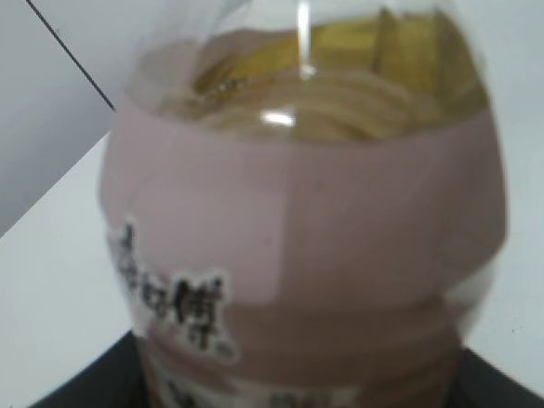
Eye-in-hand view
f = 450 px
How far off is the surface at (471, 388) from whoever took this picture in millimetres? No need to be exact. About 75 mm.
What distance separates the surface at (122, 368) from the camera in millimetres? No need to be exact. About 83 mm.
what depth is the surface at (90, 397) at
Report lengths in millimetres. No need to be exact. About 74 mm.
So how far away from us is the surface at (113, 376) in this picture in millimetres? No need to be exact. About 80 mm.
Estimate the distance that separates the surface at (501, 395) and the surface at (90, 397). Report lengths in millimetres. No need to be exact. About 65 mm.
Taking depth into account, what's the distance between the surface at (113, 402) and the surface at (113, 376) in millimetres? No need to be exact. About 8 mm.
